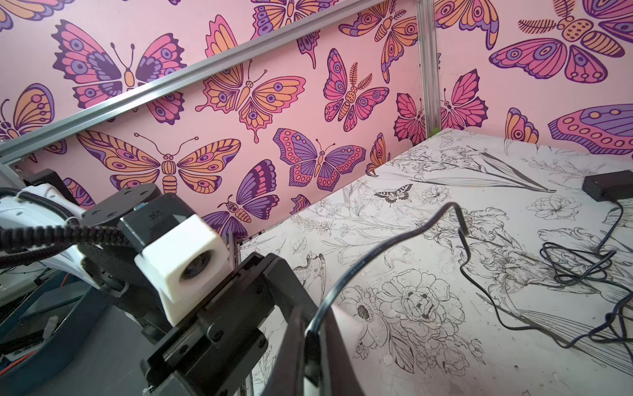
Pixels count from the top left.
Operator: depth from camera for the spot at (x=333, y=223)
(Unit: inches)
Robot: 20.9 inches
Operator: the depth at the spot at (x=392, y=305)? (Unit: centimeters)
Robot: 33.3 centimeters
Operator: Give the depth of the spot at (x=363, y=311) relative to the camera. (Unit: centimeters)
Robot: 34.2 centimeters
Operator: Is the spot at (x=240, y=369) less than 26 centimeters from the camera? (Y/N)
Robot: Y
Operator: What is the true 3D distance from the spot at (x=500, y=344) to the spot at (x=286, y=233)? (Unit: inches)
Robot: 16.6 inches
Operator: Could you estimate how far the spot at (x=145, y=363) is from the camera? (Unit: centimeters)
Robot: 14.0 centimeters
